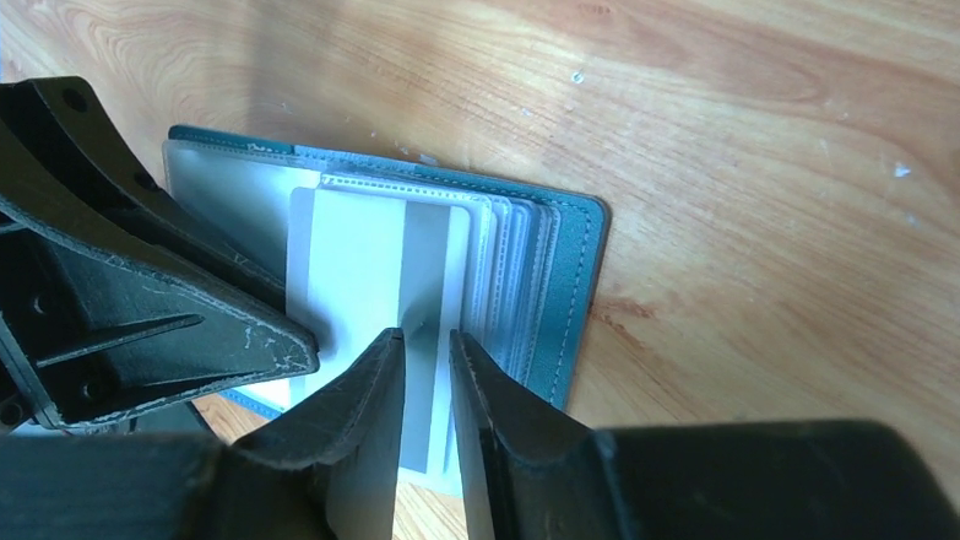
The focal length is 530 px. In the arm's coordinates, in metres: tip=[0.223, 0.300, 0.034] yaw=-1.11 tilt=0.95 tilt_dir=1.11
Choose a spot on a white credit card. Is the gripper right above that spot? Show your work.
White credit card: pixel (377, 246)
Spot straight below the gripper: (426, 338)
Error right in the image ≈ -0.012 m
Error up in the image ≈ 0.027 m
Image right, in the arm's axes = (cos(yaw), sin(yaw)) = (cos(-1.11), sin(-1.11)) = (0.445, -0.896)
Image up, in the arm's axes = (-sin(yaw), cos(yaw)) = (0.896, 0.445)
Move = error right × image right + error up × image up = -0.012 × (0.445, -0.896) + 0.027 × (0.896, 0.445) = (0.019, 0.023) m
Goal = tip + move = (0.223, 0.300) + (0.019, 0.023) = (0.242, 0.323) m
Length of the move = √(0.019² + 0.023²) = 0.030 m
Lined up (within 0.02 m)? 0.030 ≥ 0.02, so no
